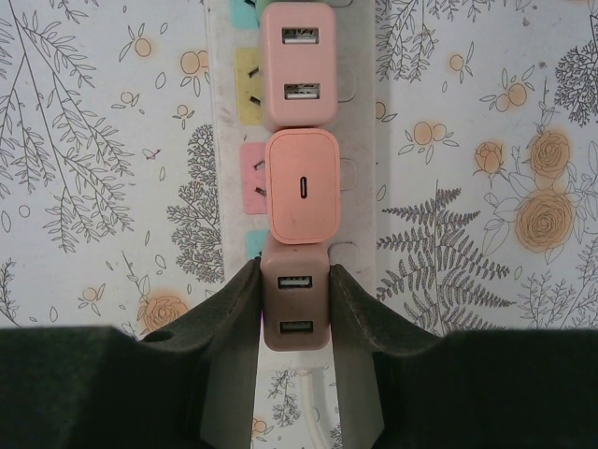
Depth check: which is nearer the camera, the strip near (360, 140) or point (286, 226)? Answer in JSON.
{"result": "point (286, 226)"}
I want to know how far point (225, 211) is from the camera. (Unit: m) Answer in JSON.
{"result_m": 0.176}
What is the distance between point (225, 211) and the brownish-pink plug near (296, 310), measured point to point? (Unit: m) Answer in JSON.
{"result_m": 0.065}
How far is it from point (16, 159) over to the strip near (360, 140)? (Unit: m) Answer in JSON.
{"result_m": 0.177}
Estimate the distance from the camera to the brownish-pink plug near (296, 310). (Unit: m) Answer in JSON.
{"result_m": 0.135}
Which is further off, point (320, 374) or point (121, 210)? Answer in JSON.
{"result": "point (320, 374)"}
What's the z-distance of point (70, 221) from the camera? (Unit: m) Answer in JSON.
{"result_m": 0.198}
How far back from the lens is point (33, 285)? (Unit: m) Answer in JSON.
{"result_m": 0.201}
